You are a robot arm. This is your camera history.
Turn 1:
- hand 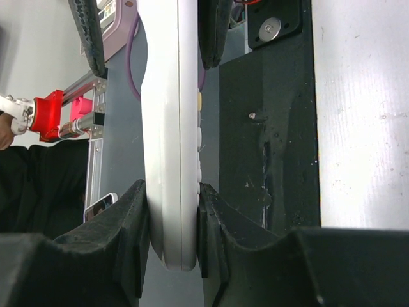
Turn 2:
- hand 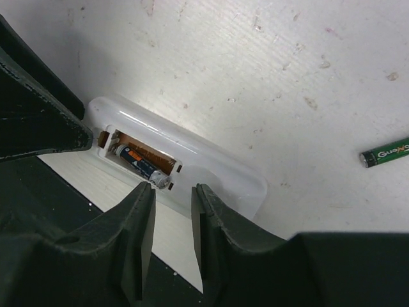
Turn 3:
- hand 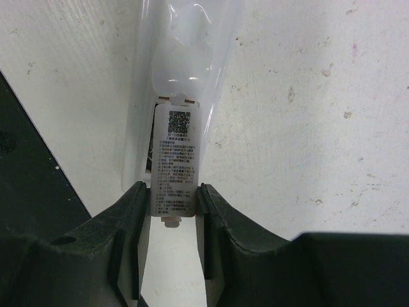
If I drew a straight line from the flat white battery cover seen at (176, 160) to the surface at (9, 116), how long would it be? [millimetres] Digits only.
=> 105
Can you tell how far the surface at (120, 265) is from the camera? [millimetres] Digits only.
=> 82
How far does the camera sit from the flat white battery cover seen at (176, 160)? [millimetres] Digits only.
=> 136
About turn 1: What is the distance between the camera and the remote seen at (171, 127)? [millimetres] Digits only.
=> 98
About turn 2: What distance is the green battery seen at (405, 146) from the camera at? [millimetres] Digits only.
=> 166
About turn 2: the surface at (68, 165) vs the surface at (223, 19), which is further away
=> surface at (68, 165)
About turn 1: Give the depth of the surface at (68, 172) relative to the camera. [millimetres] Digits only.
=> 1038
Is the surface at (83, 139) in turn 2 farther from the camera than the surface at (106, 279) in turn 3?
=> Yes
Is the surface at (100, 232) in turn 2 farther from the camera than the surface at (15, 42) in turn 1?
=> No
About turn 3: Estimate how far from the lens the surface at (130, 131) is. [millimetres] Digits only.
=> 171
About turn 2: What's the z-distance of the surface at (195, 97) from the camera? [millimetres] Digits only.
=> 187
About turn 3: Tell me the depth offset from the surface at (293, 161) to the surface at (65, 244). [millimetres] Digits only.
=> -143
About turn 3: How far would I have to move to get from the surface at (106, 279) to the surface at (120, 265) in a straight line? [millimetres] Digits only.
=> 15
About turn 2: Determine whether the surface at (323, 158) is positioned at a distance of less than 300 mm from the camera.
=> Yes
